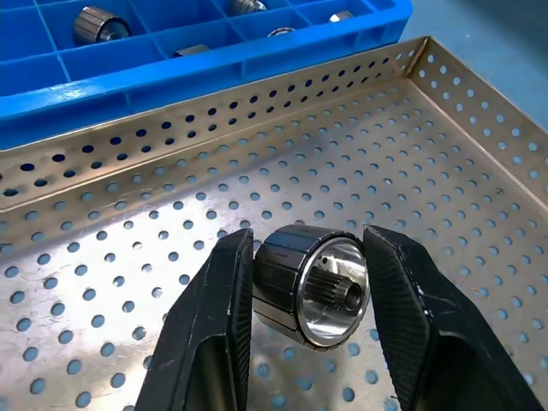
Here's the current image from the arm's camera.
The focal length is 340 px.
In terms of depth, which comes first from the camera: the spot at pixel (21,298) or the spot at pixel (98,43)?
spot at pixel (21,298)
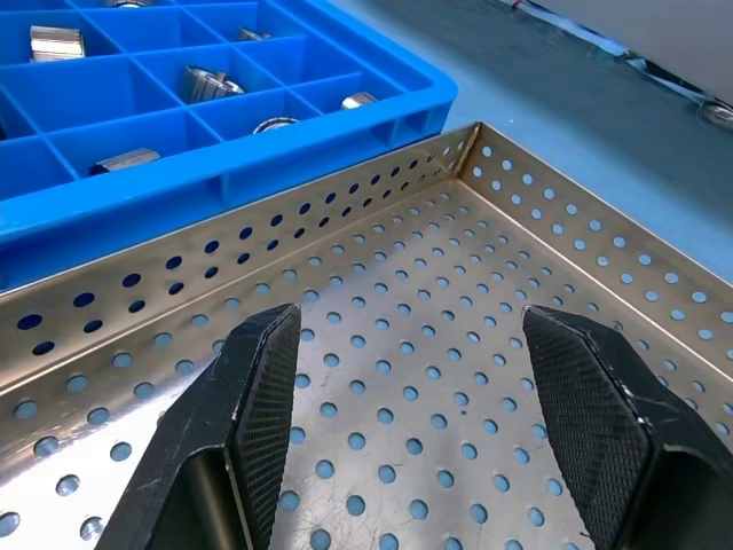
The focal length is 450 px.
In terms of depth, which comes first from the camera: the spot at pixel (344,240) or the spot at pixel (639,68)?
spot at pixel (344,240)
